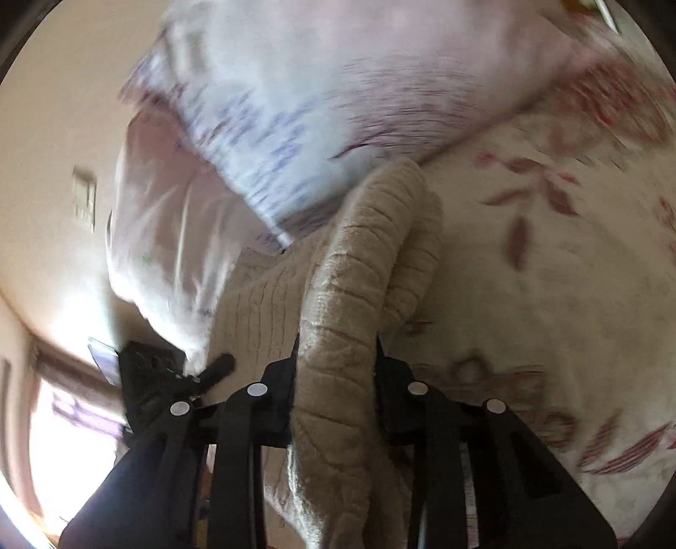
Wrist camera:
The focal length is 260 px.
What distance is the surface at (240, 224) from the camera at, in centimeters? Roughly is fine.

34 cm

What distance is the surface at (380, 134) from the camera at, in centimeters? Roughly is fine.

18 cm

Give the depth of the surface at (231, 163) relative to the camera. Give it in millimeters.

258 mm

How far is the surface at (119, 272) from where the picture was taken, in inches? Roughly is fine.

15 in

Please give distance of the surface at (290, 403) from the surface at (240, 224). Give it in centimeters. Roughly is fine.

31 cm

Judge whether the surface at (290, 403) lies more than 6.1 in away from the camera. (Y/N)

N

